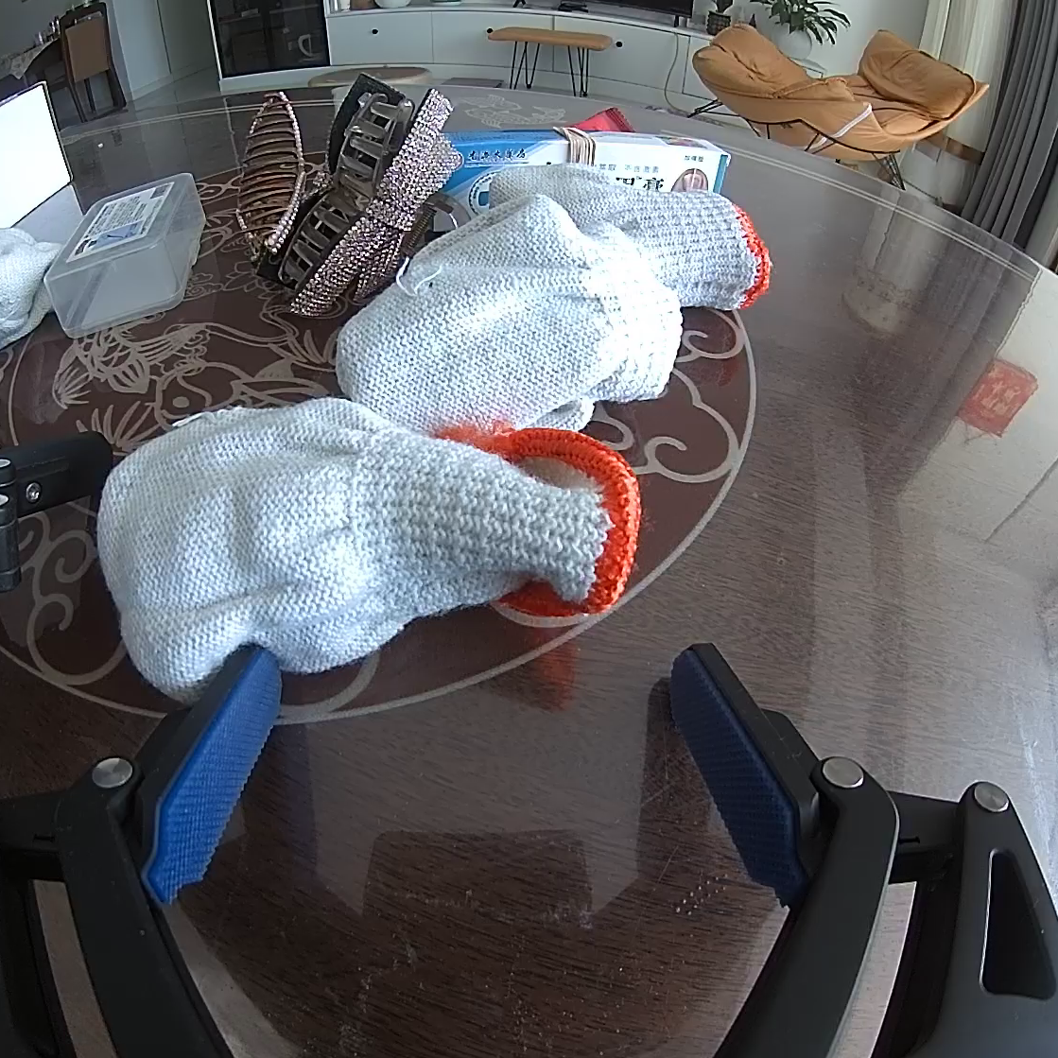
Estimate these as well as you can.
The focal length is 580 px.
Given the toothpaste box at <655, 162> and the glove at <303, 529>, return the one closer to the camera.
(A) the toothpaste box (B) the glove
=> B
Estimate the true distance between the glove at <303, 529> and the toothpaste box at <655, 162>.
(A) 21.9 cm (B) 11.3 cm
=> A
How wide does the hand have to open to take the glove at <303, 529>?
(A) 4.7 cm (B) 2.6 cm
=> A
